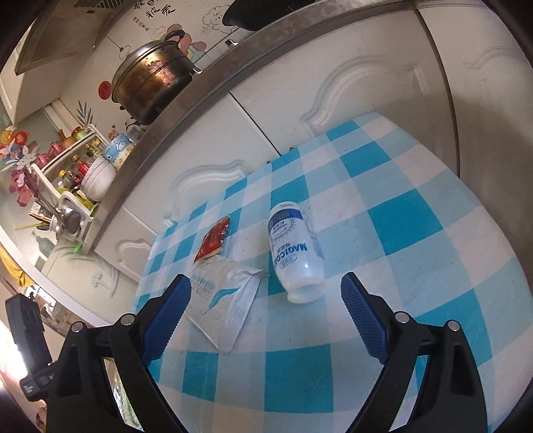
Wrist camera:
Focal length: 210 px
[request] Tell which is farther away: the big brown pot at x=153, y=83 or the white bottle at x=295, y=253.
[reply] big brown pot
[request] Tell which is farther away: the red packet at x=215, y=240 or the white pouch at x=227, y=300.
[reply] red packet
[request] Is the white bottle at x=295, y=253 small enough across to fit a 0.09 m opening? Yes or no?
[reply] yes
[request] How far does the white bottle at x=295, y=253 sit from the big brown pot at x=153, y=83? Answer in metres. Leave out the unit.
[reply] 0.562
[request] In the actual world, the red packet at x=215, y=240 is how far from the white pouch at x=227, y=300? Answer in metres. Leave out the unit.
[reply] 0.101
